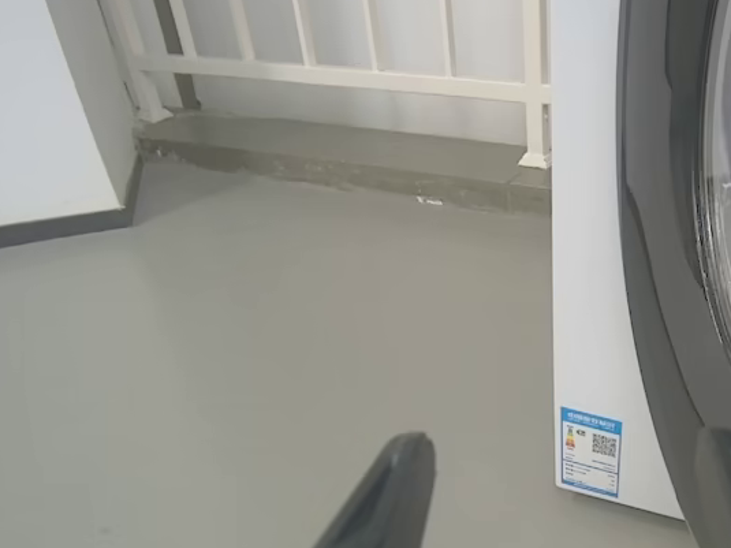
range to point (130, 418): 0.83 metres
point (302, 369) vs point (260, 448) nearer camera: point (260, 448)
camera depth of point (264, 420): 0.81 metres
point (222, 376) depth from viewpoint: 0.89 metres
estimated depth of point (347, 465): 0.73 metres
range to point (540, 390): 0.81 metres
